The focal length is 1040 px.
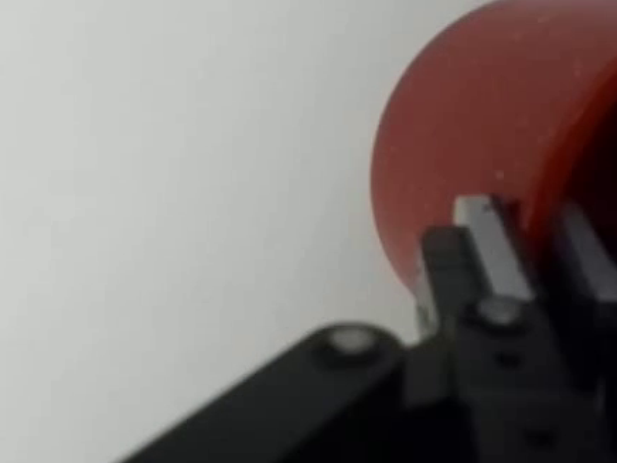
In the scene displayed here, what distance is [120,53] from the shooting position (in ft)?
0.940

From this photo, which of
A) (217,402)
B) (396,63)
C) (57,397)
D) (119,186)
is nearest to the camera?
(217,402)

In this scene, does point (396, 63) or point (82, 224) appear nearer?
point (396, 63)

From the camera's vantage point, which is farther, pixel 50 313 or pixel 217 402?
pixel 50 313

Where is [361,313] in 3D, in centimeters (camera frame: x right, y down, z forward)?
(1.5, 2.3, 30.0)

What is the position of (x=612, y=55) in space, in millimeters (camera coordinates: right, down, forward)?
(47, -27, 159)

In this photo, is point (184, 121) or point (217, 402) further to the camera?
point (184, 121)

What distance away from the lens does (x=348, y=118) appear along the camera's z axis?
28.3cm

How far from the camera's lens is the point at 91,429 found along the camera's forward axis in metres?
0.326

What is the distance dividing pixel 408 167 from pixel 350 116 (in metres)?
0.055

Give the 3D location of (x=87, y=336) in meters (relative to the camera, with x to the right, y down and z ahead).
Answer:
(-0.067, 0.031, 0.316)

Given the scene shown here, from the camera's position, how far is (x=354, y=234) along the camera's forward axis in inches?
11.54

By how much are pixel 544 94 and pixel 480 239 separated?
3.3 centimetres

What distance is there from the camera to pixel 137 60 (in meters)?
0.286

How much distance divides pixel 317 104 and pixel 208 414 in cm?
18.3

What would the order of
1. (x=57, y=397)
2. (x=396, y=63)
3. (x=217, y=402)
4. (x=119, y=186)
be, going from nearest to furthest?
(x=217, y=402) < (x=396, y=63) < (x=119, y=186) < (x=57, y=397)

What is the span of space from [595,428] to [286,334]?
20.8 cm

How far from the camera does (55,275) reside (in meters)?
0.311

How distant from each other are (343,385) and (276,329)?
194 mm

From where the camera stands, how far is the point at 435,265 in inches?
6.07

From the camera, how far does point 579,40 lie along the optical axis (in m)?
0.177

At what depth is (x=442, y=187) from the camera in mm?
204

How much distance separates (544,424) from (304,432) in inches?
0.92
